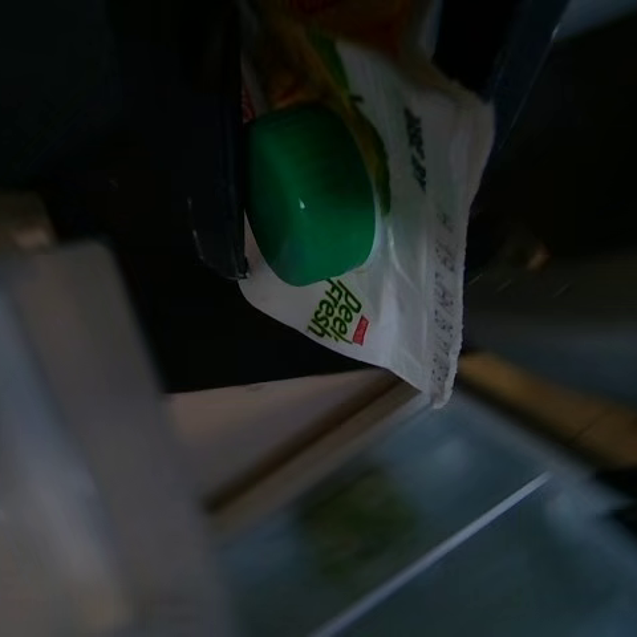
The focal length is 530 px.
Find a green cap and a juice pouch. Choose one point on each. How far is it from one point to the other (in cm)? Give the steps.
Green cap: pixel (313, 211), depth: about 7.4 cm
Juice pouch: pixel (390, 335), depth: about 9.3 cm
Offset in the image plane: about 2.3 cm
Depth offset = 9.3 - 7.4 = 1.9 cm
Straight-line distance = sqrt(offset in the image plane^2 + depth offset^2) = sqrt(2.3^2 + 1.9^2) = 3.0 cm
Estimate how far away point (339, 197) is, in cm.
7.4
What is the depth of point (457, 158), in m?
0.07
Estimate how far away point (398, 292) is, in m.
0.08
